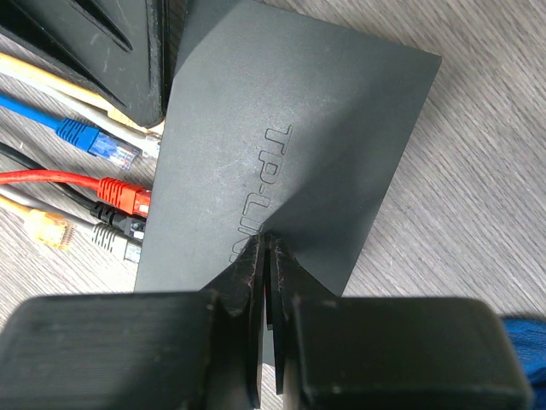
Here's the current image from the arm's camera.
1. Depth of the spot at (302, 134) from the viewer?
The range from the camera to the spot at (302, 134) is 13.5cm.
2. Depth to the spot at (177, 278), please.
The camera sees the spot at (177, 278) at a depth of 16.4cm.
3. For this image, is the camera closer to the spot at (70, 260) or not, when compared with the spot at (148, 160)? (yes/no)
No.
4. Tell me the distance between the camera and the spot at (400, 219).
From the viewpoint of this photo, the spot at (400, 219) is 16.4cm away.
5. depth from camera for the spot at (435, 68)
The z-distance from the camera to the spot at (435, 68) is 12.2cm.
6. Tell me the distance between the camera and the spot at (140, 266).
The depth at the spot at (140, 266) is 16.5cm.
